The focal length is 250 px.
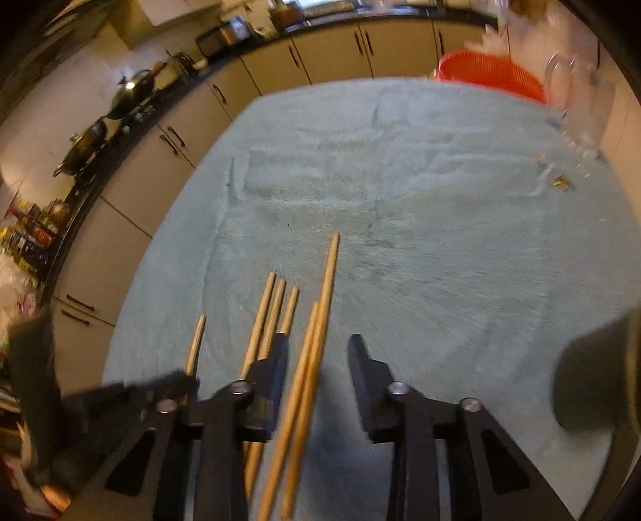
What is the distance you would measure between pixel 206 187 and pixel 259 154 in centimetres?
8.7

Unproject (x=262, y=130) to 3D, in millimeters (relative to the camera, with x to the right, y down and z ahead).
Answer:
(-85, -237, 338)

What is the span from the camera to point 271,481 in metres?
0.13

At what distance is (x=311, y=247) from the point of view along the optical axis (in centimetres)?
20.9

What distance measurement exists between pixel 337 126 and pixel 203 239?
0.22 m

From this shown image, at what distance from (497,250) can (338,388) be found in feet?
0.53

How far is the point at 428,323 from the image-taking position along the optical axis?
0.15 meters

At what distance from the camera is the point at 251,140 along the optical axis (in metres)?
0.33

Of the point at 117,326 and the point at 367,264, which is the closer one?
the point at 367,264

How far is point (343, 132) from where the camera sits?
27.2 cm

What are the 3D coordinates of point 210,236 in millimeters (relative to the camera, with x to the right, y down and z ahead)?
(-119, -46, 257)

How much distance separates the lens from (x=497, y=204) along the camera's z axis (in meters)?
0.17

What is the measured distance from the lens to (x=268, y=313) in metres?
0.20

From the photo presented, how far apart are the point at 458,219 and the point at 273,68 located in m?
1.51

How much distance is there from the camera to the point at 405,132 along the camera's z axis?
0.24 meters

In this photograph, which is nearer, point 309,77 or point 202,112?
point 202,112

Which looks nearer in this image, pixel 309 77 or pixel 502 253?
pixel 502 253

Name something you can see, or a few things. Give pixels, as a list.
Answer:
- dark holder cup (593,377)
